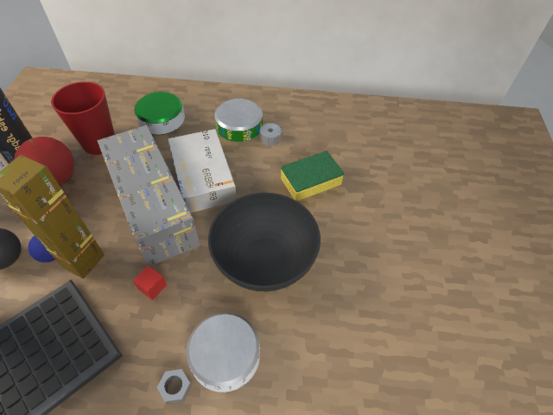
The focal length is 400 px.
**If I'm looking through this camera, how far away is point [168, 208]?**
Roughly 20.8 inches from the viewpoint.

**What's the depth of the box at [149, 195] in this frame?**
Its depth is about 21.3 inches.

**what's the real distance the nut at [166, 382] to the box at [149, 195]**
That's roughly 9.4 inches.

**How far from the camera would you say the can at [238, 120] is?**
Looks like 27.1 inches.

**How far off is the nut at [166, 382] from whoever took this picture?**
17.9 inches or so.

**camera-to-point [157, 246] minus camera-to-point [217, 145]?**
Approximately -4.5 inches.

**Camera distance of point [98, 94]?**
25.6 inches.

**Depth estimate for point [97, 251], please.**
21.5 inches from the camera.

